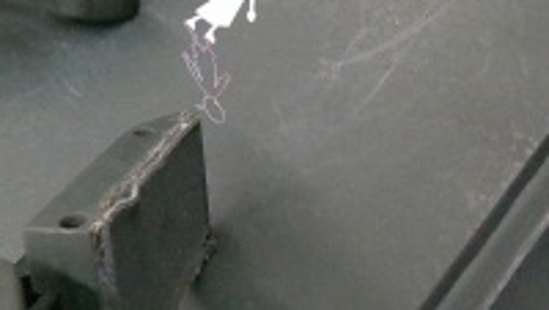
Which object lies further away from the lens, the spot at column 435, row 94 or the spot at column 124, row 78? spot at column 124, row 78
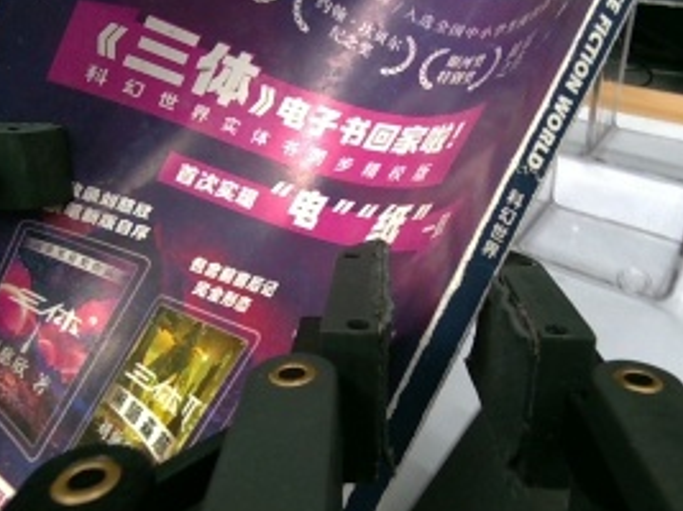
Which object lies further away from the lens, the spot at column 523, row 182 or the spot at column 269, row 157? spot at column 269, row 157
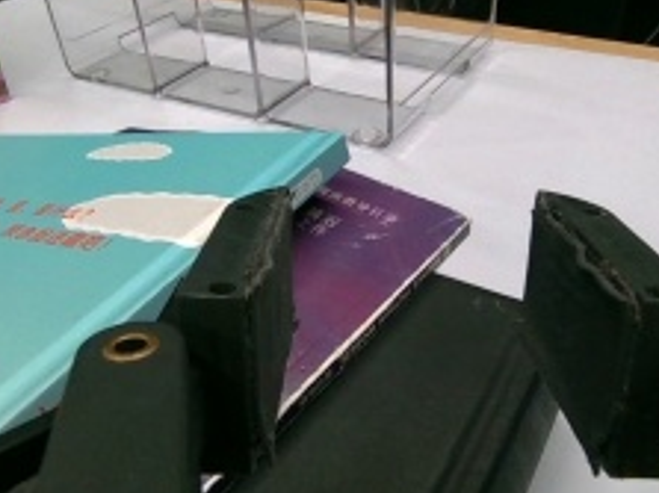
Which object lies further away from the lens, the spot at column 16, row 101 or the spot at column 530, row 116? spot at column 16, row 101
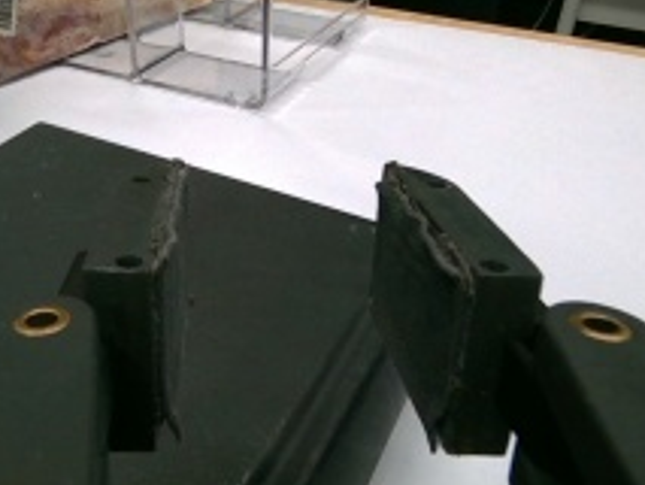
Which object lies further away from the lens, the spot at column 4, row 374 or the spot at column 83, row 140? spot at column 83, row 140
